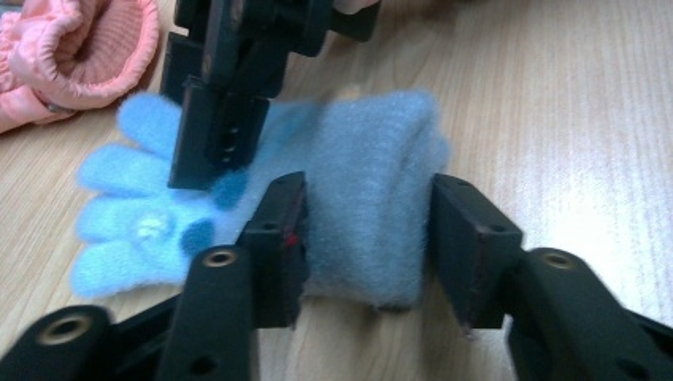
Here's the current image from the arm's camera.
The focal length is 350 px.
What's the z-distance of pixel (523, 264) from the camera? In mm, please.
66 millimeters
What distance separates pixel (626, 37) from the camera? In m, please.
0.130 meters
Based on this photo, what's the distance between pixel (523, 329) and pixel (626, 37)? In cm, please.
13.1 centimeters
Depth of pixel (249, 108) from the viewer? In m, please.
0.107 meters
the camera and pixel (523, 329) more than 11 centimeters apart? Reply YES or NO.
NO
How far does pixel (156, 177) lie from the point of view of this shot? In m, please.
0.129 meters
